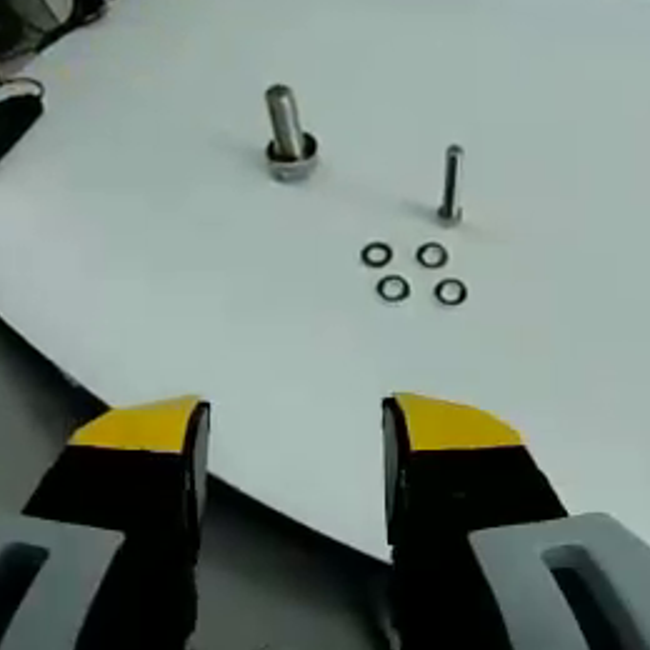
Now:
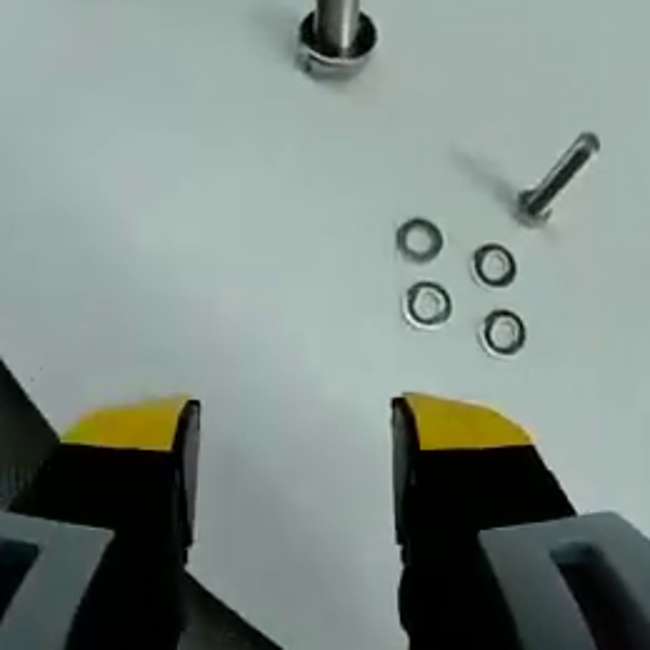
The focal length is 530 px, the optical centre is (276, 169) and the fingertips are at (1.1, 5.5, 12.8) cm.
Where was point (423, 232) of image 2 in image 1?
[378, 249]
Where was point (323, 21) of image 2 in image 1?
[281, 142]
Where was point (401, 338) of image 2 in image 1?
[377, 315]
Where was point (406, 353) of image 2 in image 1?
[383, 323]
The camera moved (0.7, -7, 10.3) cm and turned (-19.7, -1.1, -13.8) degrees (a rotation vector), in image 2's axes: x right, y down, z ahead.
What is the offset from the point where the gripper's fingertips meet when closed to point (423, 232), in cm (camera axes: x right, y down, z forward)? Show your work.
Match in image 1: (378, 249)
Lens distortion: small
With the camera's turn undone = (378, 249) rotated by (19.7, 1.1, 13.8) degrees = (389, 90)
Shift in y = 90 − 232 = -142 px
Pixels from centre = 90 − 169 = -79 px
Depth = (focal length × move down − pixels from centre × move ahead) / shift = (530 × (-7) − (-79) × 10.3) / (-142) = (-3710 − (-813.7)) / (-142) = -2896.3 / (-142) = 20.4 cm
Right of the camera ≈ 5.9 cm
Down from the camera ≈ 2.5 cm
Offset = (right, down, depth) − fingertips = (5.9, 2.5, 20.4) − (1.1, 5.5, 12.8) = (4.8, -3.0, 7.6) cm
Would the fingertips close on that exact spot? no
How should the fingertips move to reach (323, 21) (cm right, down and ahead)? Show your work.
Match in image 1: (281, 142)
Lens distortion: small
With the camera's turn undone = (281, 142) rotated by (19.7, 1.1, 13.8) degrees = (322, -46)
Shift in y = -46 − 21 = -67 px
Pixels from centre = -46 − 169 = -215 px
Depth = (focal length × move down − pixels from centre × move ahead) / shift = (530 × (-7) − (-215) × 10.3) / (-67) = (-3710 − (-2214.5)) / (-67) = -1495.5 / (-67) = 22.3 cm
Right of the camera ≈ 2.1 cm
Down from the camera ≈ -6.5 cm
Offset = (right, down, depth) − fingertips = (2.1, -6.5, 22.3) − (1.1, 5.5, 12.8) = (1.0, -12.0, 9.5) cm
Would the fingertips close on that exact spot? no
